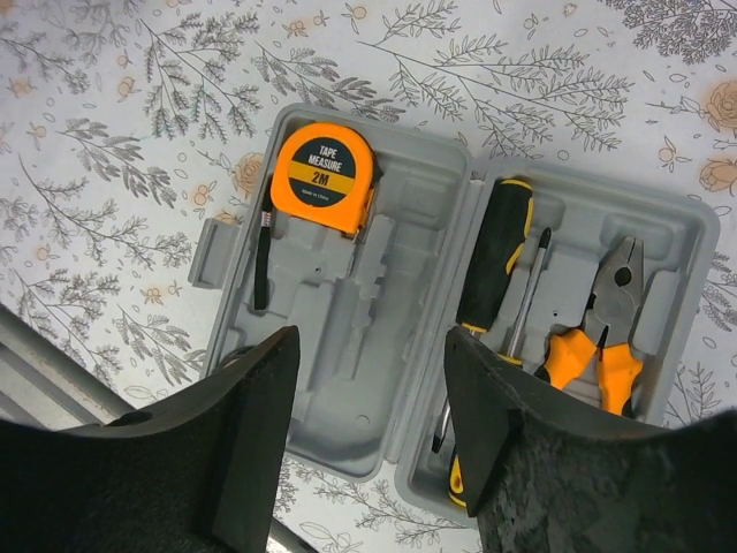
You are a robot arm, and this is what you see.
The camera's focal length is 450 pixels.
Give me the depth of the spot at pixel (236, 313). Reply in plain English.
The depth of the spot at pixel (236, 313) is 0.280 m.
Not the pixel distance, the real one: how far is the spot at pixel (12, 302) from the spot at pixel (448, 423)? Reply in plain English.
A straight line from the spot at pixel (12, 302) to the spot at pixel (448, 423) would be 0.322 m long.
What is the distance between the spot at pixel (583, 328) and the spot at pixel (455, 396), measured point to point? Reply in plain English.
The distance of the spot at pixel (583, 328) from the spot at pixel (455, 396) is about 0.140 m.
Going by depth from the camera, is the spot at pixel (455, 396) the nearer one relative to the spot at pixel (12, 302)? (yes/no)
Yes
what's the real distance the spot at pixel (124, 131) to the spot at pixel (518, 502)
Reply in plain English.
The estimated distance from the spot at pixel (518, 502) to the spot at pixel (124, 131) is 0.341 m.
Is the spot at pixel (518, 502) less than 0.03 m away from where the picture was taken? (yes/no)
No
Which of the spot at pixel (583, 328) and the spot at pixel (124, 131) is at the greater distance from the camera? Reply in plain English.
Depth comparison of the spot at pixel (583, 328) and the spot at pixel (124, 131): the farther is the spot at pixel (124, 131).
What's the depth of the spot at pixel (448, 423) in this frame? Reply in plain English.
The camera sees the spot at pixel (448, 423) at a depth of 0.253 m.
